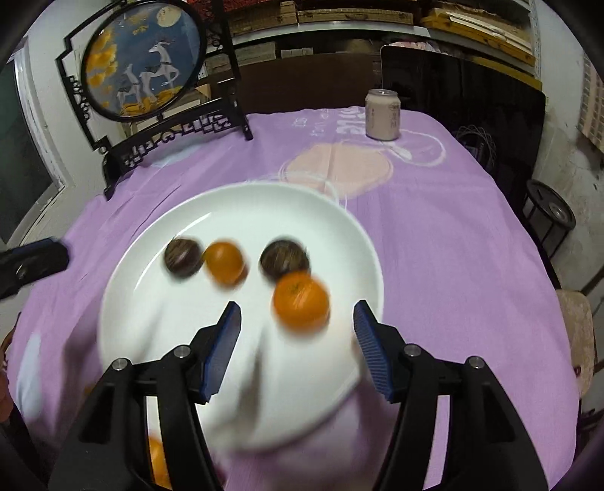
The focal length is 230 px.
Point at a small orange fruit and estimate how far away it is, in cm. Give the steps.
Pixel: (301, 300)
Edge pixels: (301, 271), (301, 332)
Apparent size = 332 - 271 = 61 px
True size ≈ 4.2 cm
Depth = focal length · true size / apparent size = 230 · 4.2 / 61 = 15.8 cm
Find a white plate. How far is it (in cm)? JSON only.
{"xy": [282, 382], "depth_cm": 13.8}
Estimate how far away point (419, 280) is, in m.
0.18
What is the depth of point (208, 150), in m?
0.44
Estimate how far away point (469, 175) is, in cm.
26.0
